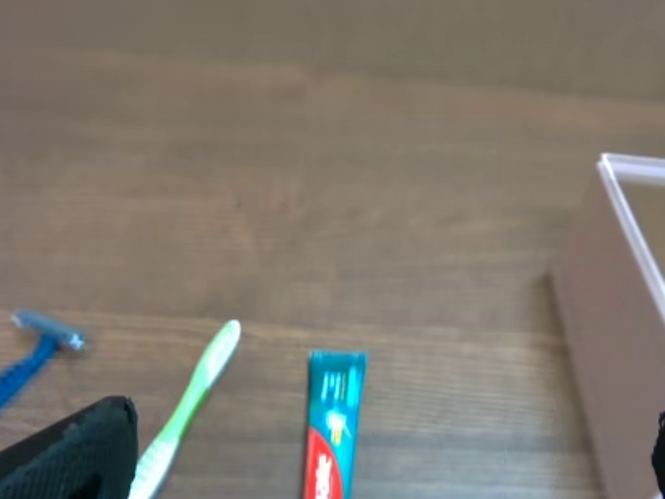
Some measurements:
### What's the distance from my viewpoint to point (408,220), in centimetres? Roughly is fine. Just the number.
42

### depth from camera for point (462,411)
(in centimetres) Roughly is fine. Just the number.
30

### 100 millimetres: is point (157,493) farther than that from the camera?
yes

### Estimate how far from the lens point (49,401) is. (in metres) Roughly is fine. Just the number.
0.30

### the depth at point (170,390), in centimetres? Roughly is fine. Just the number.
31

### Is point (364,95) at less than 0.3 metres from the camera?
no

